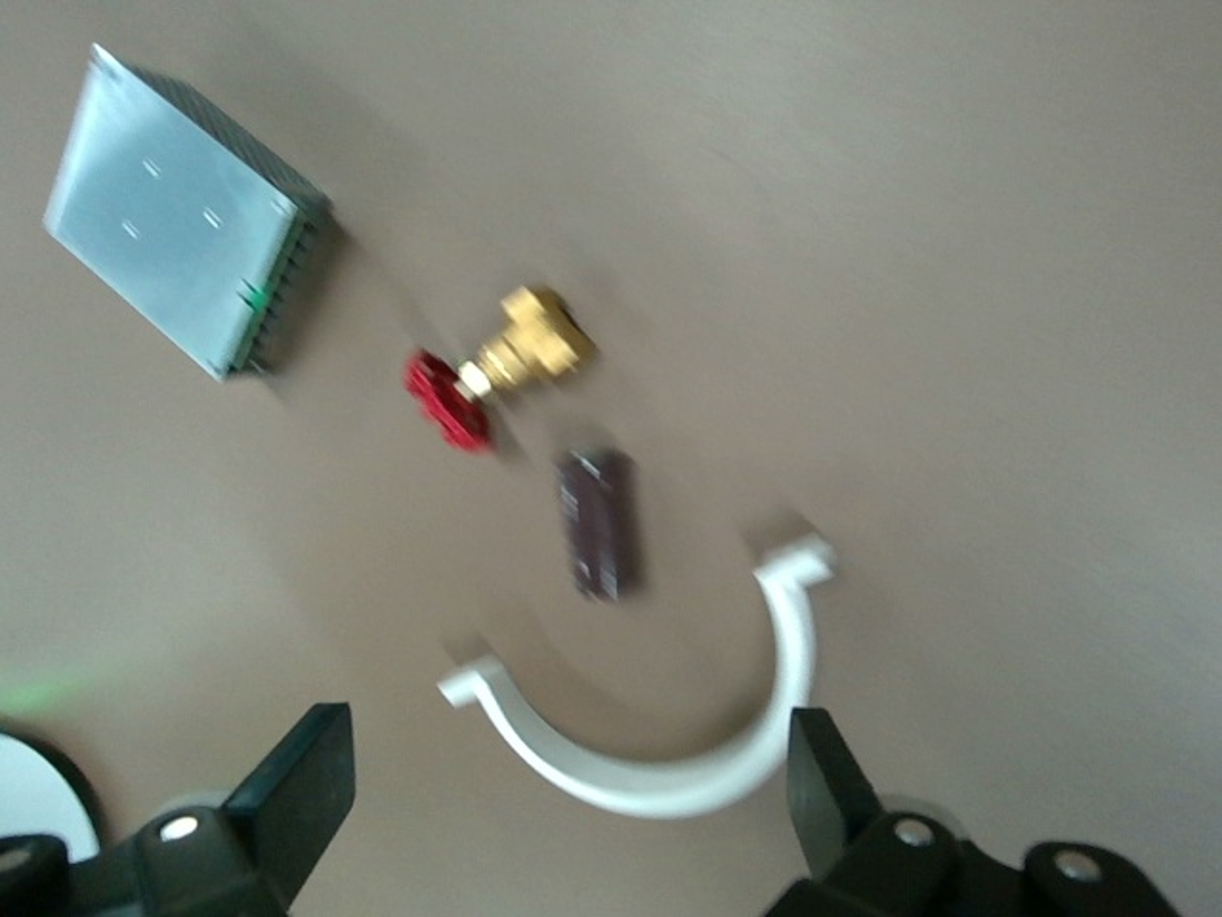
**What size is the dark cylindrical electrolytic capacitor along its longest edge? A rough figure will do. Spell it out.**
six centimetres

